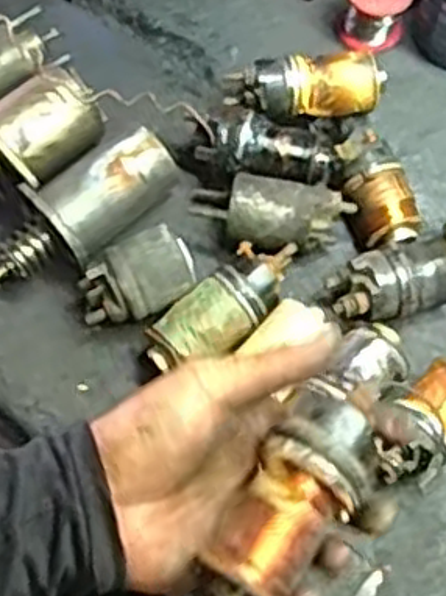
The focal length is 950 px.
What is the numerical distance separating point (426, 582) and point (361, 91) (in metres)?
0.34

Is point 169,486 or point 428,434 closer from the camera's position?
point 169,486

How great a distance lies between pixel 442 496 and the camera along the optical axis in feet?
2.06

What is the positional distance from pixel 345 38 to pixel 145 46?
0.17 m

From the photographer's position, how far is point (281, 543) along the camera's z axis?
421 mm

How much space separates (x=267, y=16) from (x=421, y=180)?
0.19 meters

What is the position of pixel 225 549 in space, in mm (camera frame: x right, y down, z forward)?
(1, 105, 415)

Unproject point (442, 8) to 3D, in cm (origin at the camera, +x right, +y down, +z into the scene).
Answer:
(16.9, -22.2, 70.3)

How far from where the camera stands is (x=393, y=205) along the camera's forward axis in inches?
25.97

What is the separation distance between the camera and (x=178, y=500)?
0.44 meters

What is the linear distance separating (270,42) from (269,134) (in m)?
0.12

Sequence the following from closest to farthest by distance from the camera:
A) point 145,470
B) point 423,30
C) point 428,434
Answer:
1. point 145,470
2. point 428,434
3. point 423,30

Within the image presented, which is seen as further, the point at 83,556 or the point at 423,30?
the point at 423,30

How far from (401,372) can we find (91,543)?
262 mm

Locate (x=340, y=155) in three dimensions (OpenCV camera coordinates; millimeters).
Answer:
(87, -105, 689)

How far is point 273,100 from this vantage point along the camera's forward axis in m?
0.70

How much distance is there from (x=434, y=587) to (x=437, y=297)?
18.6cm

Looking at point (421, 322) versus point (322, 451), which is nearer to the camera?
point (322, 451)

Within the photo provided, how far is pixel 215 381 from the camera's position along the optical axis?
1.395ft

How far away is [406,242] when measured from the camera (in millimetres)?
664

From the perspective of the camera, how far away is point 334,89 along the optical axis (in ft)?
2.29

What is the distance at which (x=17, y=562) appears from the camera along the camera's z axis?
41.6 cm

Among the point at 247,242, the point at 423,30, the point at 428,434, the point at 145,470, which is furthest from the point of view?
the point at 423,30
